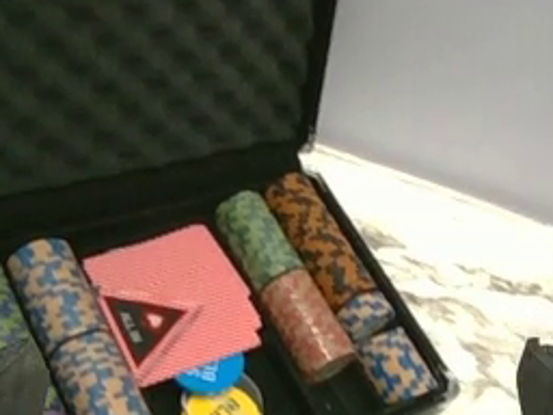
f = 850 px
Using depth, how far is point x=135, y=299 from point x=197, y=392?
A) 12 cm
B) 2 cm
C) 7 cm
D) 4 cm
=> C
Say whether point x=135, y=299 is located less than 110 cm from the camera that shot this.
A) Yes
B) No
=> A
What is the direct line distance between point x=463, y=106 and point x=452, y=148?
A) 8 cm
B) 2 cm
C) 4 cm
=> C
